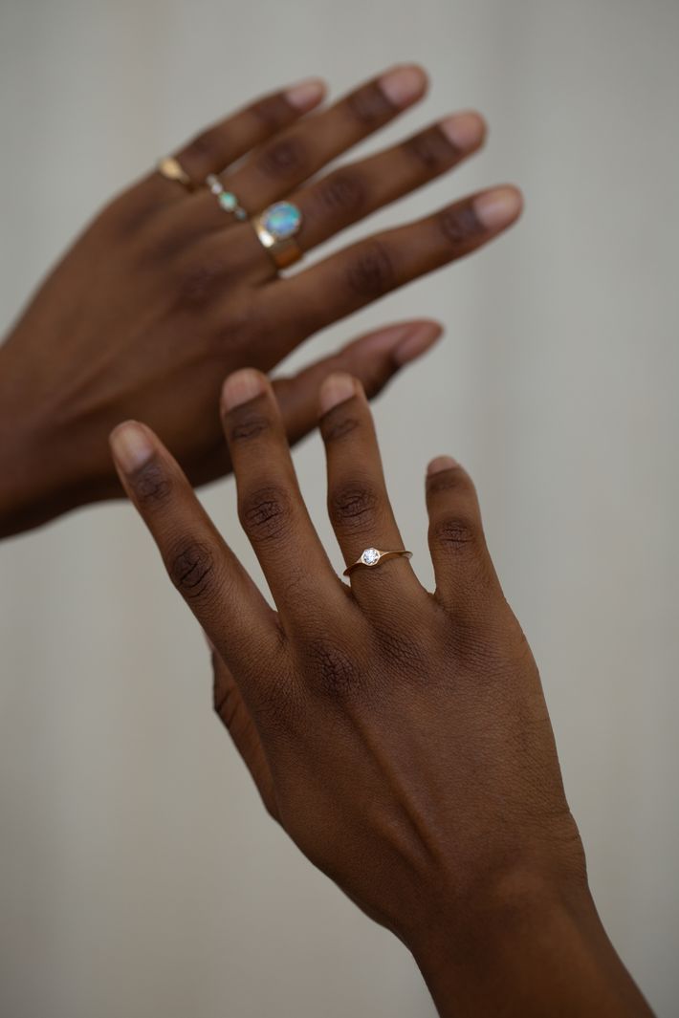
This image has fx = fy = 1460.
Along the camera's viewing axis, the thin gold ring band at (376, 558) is three hundred seventy-six millimetres out.
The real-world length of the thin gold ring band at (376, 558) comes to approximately eighteen millimetres.
